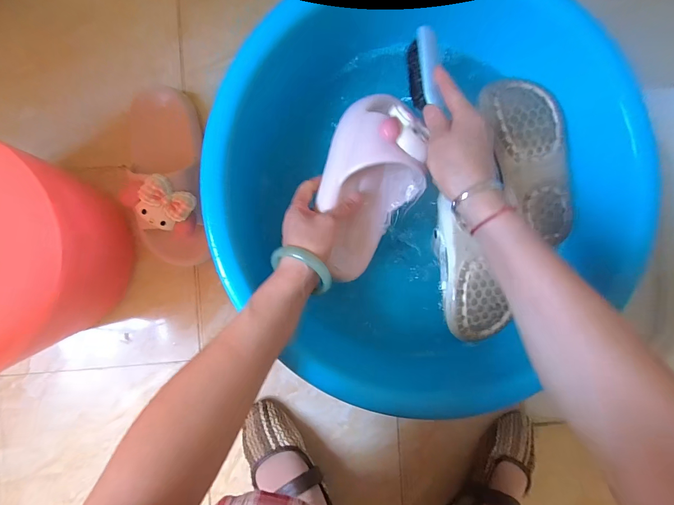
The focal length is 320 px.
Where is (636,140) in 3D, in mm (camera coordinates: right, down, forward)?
(342, -128, 365)

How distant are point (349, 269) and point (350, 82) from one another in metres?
0.261

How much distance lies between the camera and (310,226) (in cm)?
32.4

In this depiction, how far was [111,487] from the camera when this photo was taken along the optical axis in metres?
0.199

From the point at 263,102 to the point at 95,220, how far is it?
0.803 feet

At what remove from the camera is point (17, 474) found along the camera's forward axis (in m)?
0.460

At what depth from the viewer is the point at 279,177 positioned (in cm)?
41.7

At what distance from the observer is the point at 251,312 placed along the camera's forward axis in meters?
0.277

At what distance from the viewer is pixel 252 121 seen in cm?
35.1

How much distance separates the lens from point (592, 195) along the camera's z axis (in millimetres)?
396

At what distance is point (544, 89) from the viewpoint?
408 millimetres

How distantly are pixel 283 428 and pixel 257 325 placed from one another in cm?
28.0

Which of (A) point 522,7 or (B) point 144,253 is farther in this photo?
(B) point 144,253

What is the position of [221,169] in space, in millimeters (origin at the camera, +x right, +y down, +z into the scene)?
(-116, -84, 321)

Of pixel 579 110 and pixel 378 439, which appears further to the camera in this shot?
pixel 378 439

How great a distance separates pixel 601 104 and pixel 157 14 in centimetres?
62.2

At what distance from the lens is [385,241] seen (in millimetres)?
419

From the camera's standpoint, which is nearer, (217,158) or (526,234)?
(526,234)

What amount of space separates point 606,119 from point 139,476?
567 mm

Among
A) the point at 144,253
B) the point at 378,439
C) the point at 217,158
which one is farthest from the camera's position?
the point at 378,439

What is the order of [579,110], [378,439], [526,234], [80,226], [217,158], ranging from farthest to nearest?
[378,439] → [579,110] → [80,226] → [217,158] → [526,234]

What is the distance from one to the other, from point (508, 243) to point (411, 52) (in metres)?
0.241

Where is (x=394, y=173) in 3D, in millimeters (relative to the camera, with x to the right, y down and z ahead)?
(74, -103, 414)
